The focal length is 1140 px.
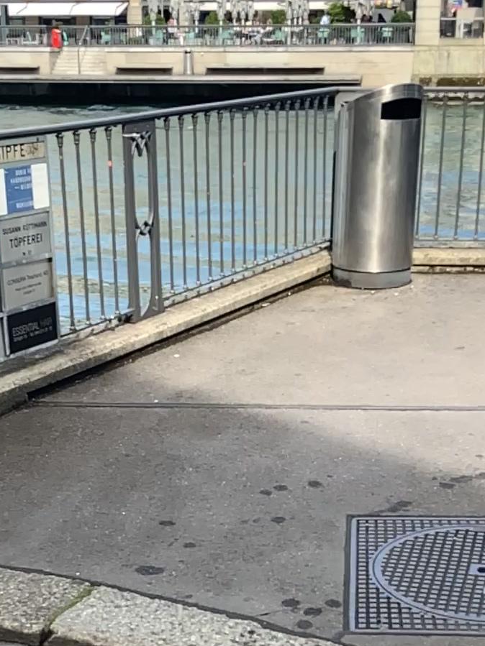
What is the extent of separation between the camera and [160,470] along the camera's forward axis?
4.22 meters

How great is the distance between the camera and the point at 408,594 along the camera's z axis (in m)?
3.27

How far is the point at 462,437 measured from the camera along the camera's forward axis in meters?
4.40

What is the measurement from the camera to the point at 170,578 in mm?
3428

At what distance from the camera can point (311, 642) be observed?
9.92ft

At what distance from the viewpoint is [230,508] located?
3893mm

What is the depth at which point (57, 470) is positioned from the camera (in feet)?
13.9
